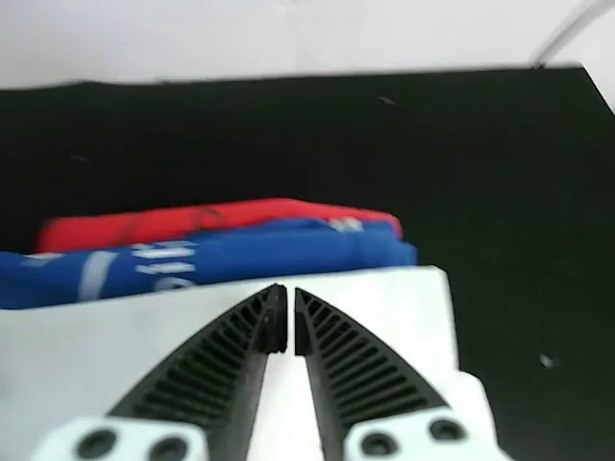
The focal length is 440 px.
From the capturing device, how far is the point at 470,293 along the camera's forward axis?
261 millimetres

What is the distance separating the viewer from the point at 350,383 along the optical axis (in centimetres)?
8.9

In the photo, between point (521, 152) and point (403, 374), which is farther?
point (521, 152)

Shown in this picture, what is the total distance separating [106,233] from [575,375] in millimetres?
266

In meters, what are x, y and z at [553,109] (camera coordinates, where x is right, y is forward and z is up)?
(0.191, 0.332, 0.086)

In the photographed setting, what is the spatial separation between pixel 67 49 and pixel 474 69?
0.284 metres

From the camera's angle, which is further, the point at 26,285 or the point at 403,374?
the point at 26,285

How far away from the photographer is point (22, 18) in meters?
0.257

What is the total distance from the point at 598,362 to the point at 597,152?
15.6 cm

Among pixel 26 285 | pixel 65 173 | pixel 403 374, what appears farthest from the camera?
pixel 65 173

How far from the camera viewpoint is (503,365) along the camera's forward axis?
0.248 metres

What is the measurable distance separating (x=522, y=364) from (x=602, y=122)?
0.209 m

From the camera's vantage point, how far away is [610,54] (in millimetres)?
362

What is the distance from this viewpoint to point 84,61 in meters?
0.274

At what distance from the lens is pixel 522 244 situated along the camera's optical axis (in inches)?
11.05

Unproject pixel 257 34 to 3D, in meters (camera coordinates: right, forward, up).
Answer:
(-0.030, 0.290, 0.126)

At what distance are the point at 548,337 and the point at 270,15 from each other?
0.264m

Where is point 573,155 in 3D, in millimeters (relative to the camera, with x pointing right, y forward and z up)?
(196, 318, 50)

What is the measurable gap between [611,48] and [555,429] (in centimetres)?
30.6

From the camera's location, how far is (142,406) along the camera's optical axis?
0.081 metres

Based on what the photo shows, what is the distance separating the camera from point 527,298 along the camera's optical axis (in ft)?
0.875

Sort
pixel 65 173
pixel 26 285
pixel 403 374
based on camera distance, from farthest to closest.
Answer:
pixel 65 173, pixel 26 285, pixel 403 374
